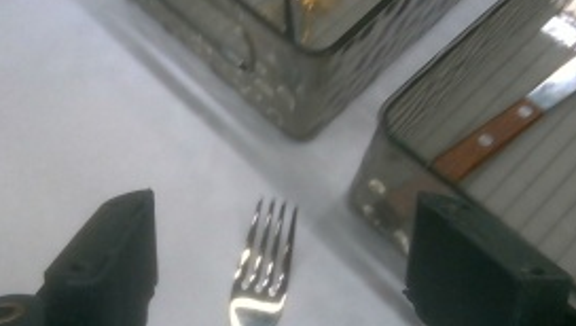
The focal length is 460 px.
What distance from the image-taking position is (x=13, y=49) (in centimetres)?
25.6

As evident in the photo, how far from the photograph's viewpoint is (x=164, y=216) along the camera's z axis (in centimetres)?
22.2

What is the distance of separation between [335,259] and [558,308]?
152mm

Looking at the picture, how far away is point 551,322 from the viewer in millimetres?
70

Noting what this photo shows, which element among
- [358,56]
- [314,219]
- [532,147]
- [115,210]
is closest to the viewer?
[115,210]

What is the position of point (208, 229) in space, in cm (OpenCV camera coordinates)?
(-3.9, 3.3, 22.1)

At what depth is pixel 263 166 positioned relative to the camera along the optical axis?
236 mm

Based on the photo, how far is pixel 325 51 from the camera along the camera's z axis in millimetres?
173

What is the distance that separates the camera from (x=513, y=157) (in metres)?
0.24

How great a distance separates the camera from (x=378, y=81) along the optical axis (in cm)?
25.9

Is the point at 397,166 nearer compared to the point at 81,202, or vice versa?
the point at 397,166

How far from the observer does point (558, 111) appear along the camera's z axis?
0.26 m

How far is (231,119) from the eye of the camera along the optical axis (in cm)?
24.6

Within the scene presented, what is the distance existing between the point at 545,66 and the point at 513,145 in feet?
0.18

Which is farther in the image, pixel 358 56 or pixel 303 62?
pixel 358 56

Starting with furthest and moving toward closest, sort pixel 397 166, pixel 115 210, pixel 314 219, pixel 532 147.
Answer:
pixel 532 147
pixel 314 219
pixel 397 166
pixel 115 210

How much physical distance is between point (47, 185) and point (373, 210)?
0.16 meters

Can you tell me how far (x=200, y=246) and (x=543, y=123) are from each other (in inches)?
7.35

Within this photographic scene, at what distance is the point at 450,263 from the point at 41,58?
0.829 ft

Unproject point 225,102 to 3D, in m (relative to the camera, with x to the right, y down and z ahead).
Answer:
(-0.034, -0.032, 0.249)

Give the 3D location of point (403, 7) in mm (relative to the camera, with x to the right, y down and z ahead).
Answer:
(48, -65, 204)

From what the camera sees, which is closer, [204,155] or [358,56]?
[358,56]

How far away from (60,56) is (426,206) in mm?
237
